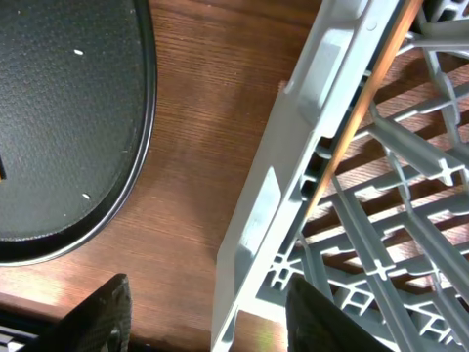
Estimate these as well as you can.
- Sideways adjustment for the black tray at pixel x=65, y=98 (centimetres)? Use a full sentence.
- To be in line with the black tray at pixel x=65, y=98, the fingertips should slide 10.6 cm left.
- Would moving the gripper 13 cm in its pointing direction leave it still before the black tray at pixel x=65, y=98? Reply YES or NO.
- YES
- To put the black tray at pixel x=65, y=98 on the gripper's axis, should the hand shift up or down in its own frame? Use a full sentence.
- For pointing at the black tray at pixel x=65, y=98, the required vertical shift in the gripper's frame is up.
